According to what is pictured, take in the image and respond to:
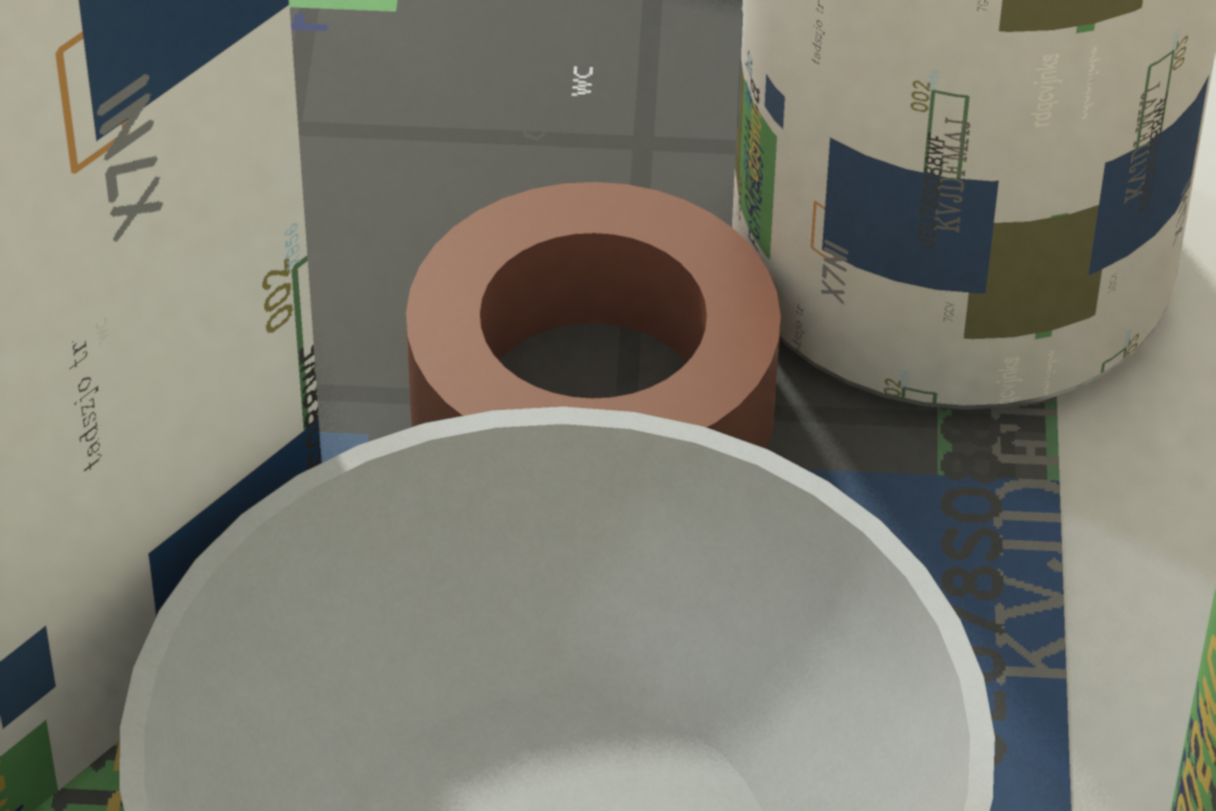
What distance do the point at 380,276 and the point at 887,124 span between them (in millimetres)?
94

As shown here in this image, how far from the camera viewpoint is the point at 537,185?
582 mm

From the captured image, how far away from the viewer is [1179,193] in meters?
0.537

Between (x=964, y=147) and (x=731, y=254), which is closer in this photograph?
(x=964, y=147)

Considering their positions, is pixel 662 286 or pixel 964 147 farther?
pixel 662 286

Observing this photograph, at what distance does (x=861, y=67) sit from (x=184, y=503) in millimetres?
106

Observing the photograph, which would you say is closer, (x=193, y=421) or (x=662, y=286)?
(x=193, y=421)

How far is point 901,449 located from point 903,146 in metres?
0.054

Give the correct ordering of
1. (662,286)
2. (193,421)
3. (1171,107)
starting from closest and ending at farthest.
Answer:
(193,421)
(1171,107)
(662,286)

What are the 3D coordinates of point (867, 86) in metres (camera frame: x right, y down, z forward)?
(0.034, -0.042, 0.507)

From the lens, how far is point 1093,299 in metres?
0.536

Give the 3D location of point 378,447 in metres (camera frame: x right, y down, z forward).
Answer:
(-0.030, 0.006, 0.503)

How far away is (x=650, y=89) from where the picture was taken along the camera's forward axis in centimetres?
59.6

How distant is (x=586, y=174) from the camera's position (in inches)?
22.99

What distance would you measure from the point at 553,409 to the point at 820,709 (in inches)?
2.09

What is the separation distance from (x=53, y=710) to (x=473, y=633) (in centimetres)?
5.7

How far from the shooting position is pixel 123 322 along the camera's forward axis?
1.509 ft

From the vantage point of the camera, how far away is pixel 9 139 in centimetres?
42.4

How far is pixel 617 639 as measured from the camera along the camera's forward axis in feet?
1.682

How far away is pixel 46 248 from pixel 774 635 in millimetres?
119

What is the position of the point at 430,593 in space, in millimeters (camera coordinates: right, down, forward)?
(-24, 25, 510)

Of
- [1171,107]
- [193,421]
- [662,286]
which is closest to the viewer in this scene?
[193,421]

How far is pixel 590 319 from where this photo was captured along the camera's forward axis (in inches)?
22.14
